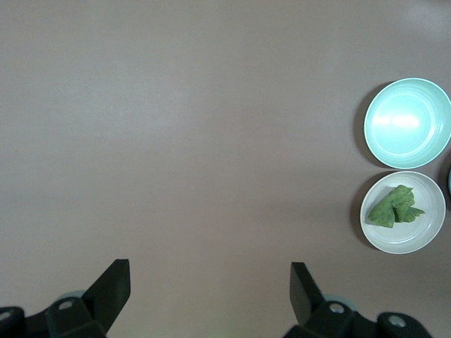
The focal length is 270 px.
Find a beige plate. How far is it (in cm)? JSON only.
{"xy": [415, 236], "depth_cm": 65.0}
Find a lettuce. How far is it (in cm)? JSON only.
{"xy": [395, 207], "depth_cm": 62.4}
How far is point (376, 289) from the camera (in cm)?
68.0
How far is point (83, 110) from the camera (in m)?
0.615
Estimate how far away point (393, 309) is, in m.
0.687
